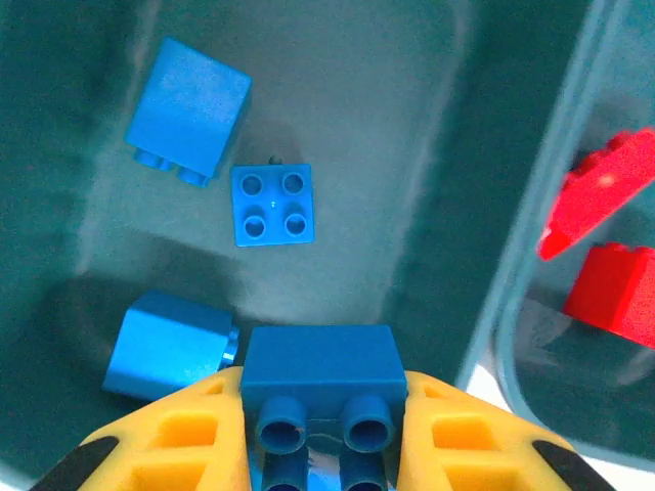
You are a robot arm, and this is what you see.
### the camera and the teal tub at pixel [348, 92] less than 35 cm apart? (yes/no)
yes

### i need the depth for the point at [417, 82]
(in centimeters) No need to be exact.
approx. 18 cm

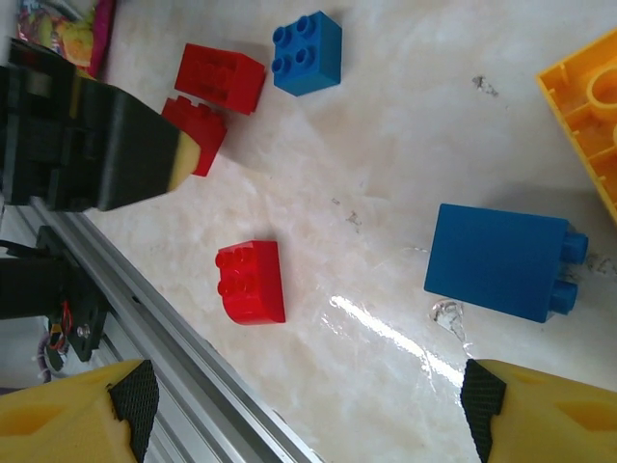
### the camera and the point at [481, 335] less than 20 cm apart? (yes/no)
yes

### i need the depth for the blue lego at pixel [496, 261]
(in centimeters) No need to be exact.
approx. 12 cm

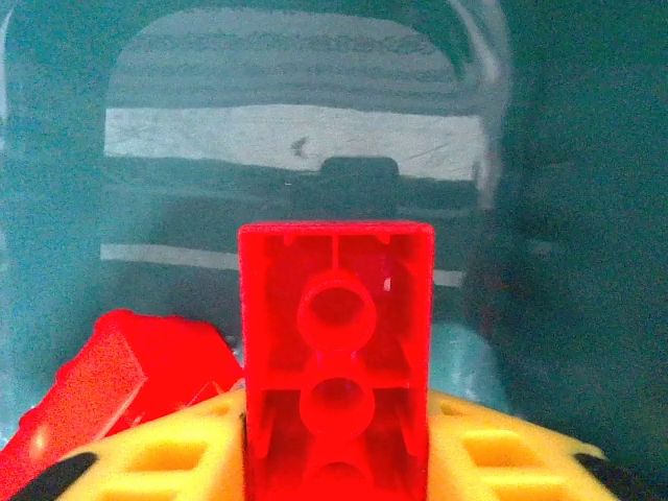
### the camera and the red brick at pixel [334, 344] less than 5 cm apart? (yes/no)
no

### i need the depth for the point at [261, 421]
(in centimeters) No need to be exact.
approx. 7 cm

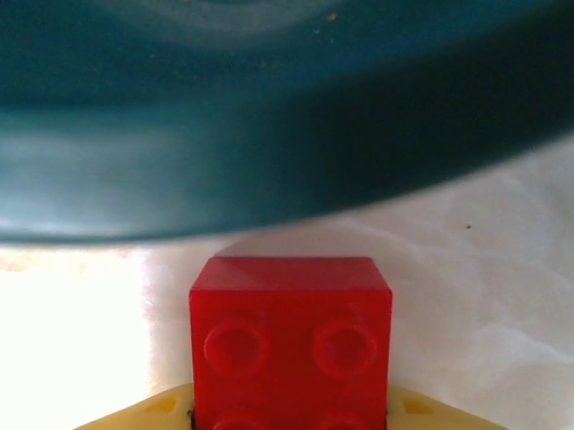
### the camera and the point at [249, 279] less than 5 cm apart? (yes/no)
no

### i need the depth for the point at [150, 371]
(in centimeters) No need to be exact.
approx. 9 cm

